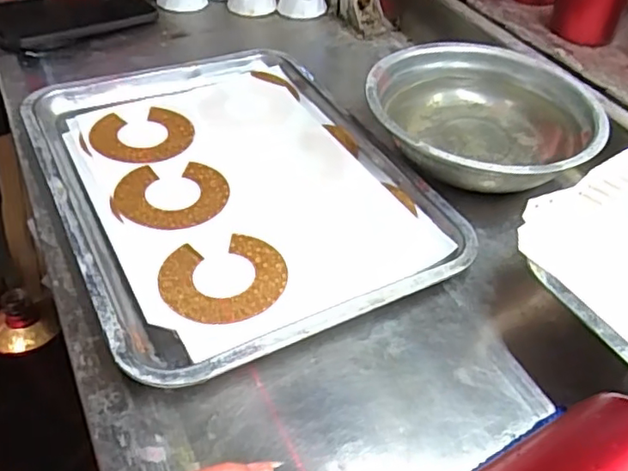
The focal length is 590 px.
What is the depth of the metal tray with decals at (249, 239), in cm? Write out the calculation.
Edge pixels: (114, 362), (468, 221)
Actual size: about 30.1 cm
Size in the image = sqrt((468 - 114)^2 + (362 - 221)^2) = 381 px
Distance from the camera = focal length * actual size / size in the image = 590 * 30.1 / 381 = 46.6 cm
